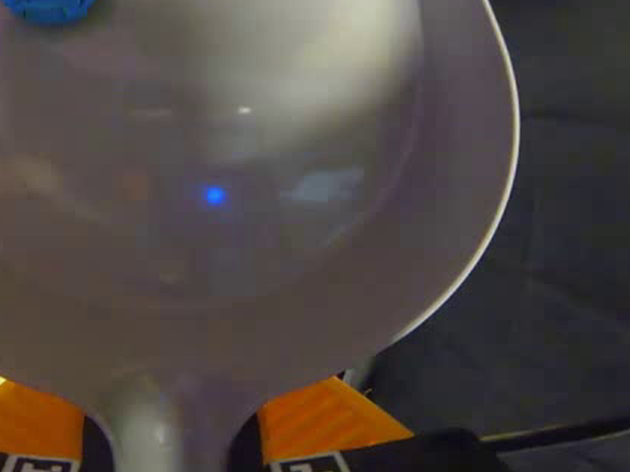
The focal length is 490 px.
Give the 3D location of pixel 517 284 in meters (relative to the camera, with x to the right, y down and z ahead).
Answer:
(0.314, 0.099, 0.692)

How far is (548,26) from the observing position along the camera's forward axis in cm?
53.0

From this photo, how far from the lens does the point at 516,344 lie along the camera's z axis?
710mm

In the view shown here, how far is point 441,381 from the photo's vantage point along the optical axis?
2.776 feet

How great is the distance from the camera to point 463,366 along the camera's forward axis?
0.799 m

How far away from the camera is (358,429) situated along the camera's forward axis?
0.333 feet

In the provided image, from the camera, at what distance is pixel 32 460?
7.1 cm

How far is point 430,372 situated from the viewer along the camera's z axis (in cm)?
86.1

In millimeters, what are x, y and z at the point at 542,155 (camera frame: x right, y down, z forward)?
(320, -100, 607)

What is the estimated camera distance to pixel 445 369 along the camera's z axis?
32.79 inches

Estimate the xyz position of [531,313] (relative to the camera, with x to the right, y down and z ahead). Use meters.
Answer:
(0.337, 0.148, 0.680)

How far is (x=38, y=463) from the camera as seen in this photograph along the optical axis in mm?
71
